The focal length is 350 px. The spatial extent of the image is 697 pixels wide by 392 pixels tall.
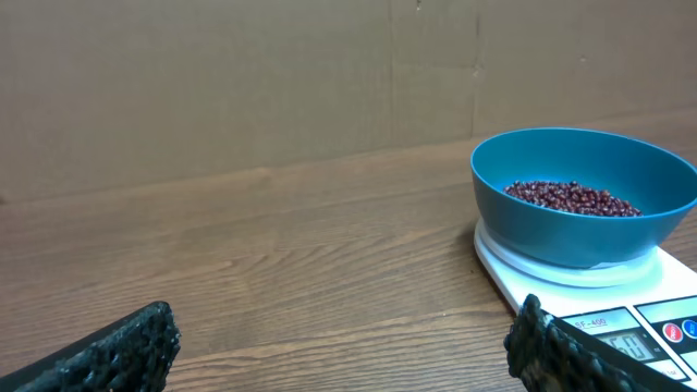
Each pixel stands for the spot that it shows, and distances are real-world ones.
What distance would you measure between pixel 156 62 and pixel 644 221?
59.7cm

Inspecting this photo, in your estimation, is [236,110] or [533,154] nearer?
[533,154]

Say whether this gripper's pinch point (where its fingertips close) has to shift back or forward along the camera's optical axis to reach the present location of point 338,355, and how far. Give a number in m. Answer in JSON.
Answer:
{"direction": "forward", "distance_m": 0.183}

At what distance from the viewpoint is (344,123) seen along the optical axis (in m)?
0.60

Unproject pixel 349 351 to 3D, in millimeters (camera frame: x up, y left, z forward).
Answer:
(-123, 1, 281)

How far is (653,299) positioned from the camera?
27.0cm

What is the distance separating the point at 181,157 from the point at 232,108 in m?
0.12

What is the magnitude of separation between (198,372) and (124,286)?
0.523 ft

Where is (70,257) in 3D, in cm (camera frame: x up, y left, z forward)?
(-7.5, 34.3, 43.0)

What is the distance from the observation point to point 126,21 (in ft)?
1.60

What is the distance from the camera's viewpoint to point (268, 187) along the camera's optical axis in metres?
0.54

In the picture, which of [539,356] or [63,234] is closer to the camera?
[539,356]

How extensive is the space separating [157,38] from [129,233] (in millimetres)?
278

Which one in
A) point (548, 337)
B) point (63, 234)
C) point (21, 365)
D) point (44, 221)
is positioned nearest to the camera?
point (548, 337)

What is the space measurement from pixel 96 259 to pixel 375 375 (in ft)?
1.19

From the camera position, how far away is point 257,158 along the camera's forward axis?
1.988 ft

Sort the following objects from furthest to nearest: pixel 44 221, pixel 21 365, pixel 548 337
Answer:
pixel 44 221 > pixel 21 365 > pixel 548 337

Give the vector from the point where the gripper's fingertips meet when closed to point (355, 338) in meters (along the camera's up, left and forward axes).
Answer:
(-0.083, -0.006, 0.195)

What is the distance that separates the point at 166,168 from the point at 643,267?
2.080 feet

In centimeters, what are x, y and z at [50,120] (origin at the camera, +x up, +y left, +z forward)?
(11.6, 45.4, 53.1)

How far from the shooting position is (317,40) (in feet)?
1.75

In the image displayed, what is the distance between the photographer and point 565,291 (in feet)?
0.93

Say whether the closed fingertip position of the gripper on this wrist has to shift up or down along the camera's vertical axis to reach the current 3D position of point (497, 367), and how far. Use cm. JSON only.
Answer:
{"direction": "down", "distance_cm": 9.1}

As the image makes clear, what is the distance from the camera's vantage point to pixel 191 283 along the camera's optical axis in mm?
367

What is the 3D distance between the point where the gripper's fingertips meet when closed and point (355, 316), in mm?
227

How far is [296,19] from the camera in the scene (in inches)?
20.32

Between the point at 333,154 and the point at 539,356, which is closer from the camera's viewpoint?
the point at 539,356
